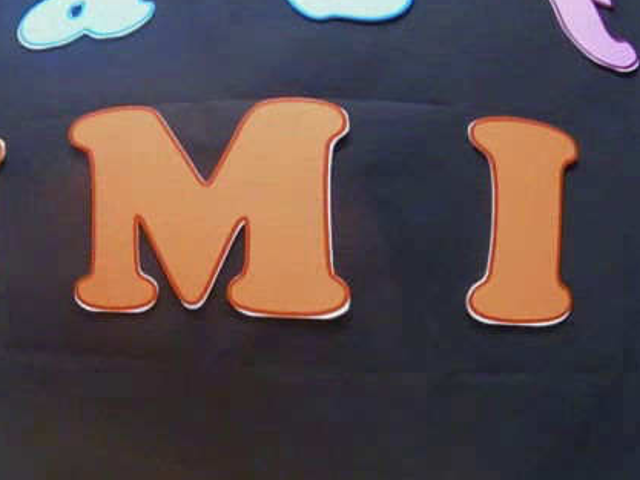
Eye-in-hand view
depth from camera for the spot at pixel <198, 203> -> Depth: 59.0 cm.
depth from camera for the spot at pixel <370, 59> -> Depth: 61.2 cm.
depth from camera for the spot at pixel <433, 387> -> Depth: 60.7 cm.
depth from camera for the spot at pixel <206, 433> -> Depth: 59.1 cm.
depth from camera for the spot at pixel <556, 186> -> Depth: 61.0 cm.
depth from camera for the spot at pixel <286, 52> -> Depth: 60.7 cm.
